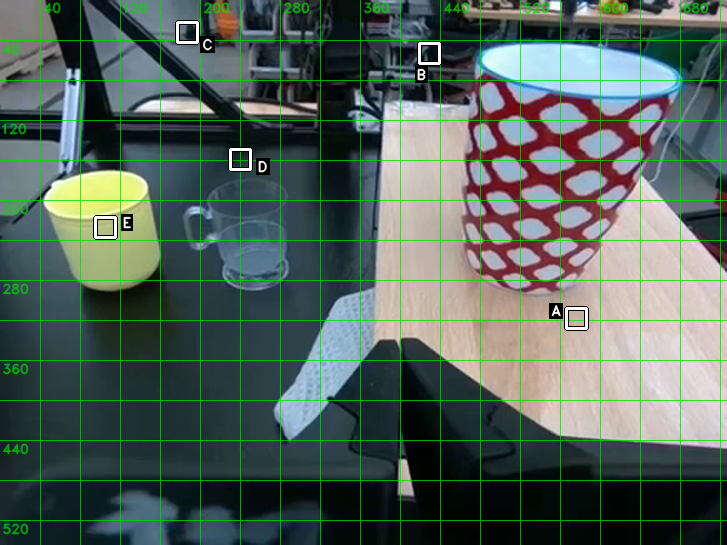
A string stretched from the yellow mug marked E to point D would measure 12.4 in.
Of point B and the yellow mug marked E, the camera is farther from point B.
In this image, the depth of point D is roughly 27.5 in.
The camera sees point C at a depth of 166.4 in.
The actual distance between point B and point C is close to 109.0 in.
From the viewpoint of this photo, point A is 9.6 in away.
